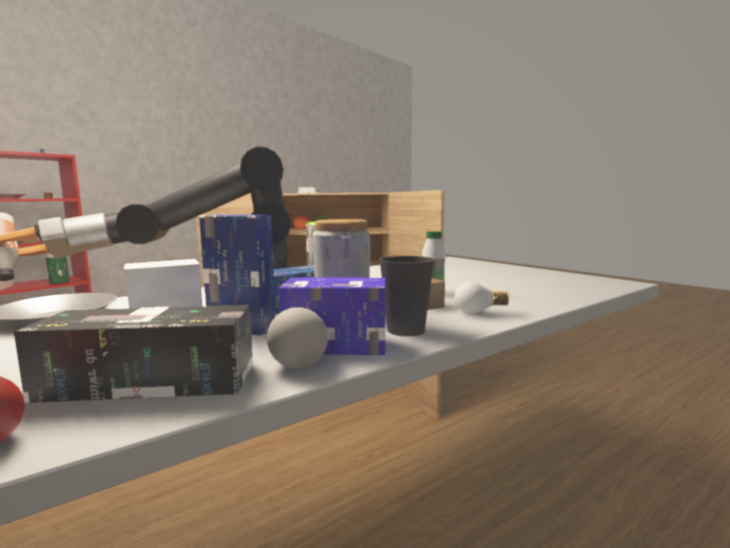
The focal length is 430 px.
Looking through the camera, the plate near (51,307) is about 0.730 metres away.
The camera is separated from the spot at (595,352) by 2.263 metres.
Measured from the camera, the bulb near (478,298) is 0.666 metres away.
As the crow flies, the spot at (452,492) to the bulb near (478,298) is 0.777 metres.
The ball near (297,338) sits 0.443 metres from the camera.
Of the pair the box near (135,353) and the spot at (606,340), the one farther out is the spot at (606,340).
